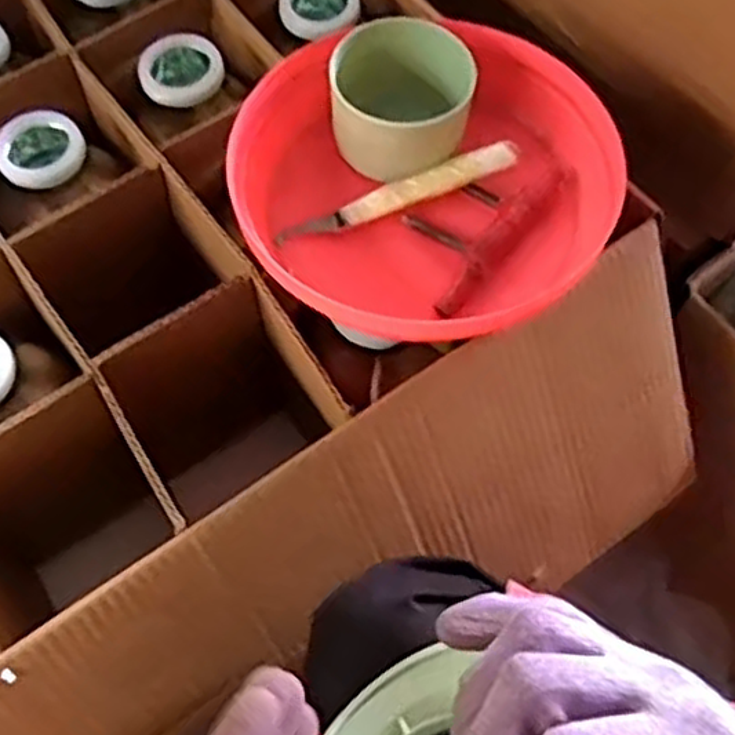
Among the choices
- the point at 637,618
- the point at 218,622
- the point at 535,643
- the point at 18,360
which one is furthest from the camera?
the point at 637,618

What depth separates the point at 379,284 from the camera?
21.40 inches

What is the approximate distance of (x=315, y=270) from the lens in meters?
0.537

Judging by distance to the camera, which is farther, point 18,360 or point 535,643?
point 18,360

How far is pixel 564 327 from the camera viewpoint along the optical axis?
1.831 feet

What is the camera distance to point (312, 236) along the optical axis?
1.806 ft

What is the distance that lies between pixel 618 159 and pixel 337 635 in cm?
31.8

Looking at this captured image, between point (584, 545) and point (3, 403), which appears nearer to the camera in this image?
point (3, 403)

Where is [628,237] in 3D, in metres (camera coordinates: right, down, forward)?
(0.159, -0.078, 0.557)

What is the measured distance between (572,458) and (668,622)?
11.01 inches

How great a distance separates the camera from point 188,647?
0.491 meters

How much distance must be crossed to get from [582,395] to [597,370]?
0.019m

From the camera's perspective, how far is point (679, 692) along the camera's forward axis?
276mm

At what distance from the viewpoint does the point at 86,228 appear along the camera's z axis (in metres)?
0.586

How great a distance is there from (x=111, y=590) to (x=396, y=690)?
173 millimetres

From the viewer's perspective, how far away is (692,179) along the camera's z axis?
706 mm

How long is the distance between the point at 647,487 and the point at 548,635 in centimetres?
38.1

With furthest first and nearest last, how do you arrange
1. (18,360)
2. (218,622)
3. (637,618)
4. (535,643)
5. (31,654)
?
1. (637,618)
2. (18,360)
3. (218,622)
4. (31,654)
5. (535,643)

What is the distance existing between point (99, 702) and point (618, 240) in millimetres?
396

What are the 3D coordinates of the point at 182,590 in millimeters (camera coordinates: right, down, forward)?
(-98, 119, 474)

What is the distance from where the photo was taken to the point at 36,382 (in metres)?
0.554

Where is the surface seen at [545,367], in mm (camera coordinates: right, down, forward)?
(110, 1, 561)

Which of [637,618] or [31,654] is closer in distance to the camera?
[31,654]
